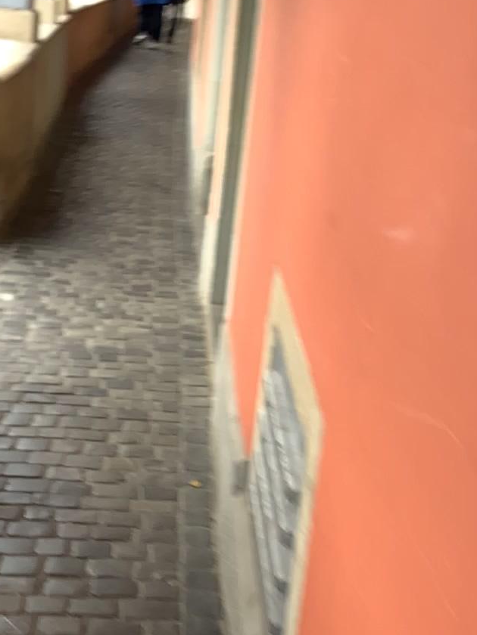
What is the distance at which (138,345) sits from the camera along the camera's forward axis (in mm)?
4289

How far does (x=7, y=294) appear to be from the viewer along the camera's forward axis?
4768mm

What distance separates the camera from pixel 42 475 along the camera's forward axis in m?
3.21

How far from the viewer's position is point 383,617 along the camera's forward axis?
1.15m

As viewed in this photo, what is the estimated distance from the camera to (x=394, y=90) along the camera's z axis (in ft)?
4.35

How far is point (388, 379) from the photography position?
1.22 meters

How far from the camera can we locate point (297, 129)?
7.55ft

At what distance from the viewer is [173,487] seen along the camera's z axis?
3.20m

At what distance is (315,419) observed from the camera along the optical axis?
1.74 m
